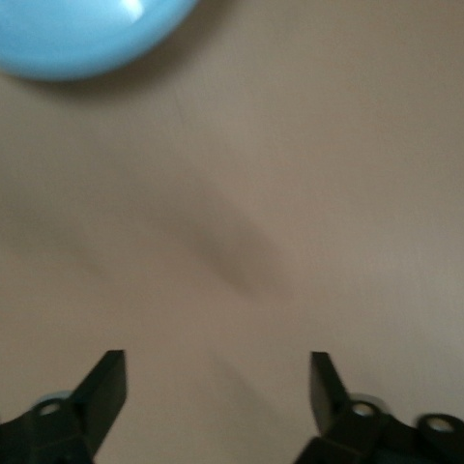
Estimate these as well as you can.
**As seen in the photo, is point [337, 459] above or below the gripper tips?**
Below.

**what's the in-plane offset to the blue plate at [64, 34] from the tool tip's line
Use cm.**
Left: 9.0cm, then up: 17.3cm.

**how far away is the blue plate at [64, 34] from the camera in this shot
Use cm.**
21.2cm.

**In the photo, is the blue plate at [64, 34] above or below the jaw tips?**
Above.

